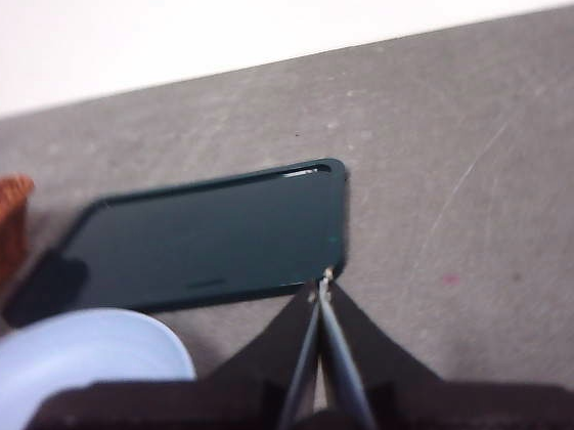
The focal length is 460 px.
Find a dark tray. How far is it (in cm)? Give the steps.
Location: (211, 235)
Edges: (25, 276), (347, 219)
Span in the image = √((347 − 25)² + (276 − 219)²) = 327 px
Actual span ≈ 27.3 cm
Distance from the camera = focal length × actual span / span in the image = 460 × 27.3 / 327 = 38.4 cm
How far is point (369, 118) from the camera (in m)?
0.50
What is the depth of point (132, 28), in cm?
74.5
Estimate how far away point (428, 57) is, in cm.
61.1
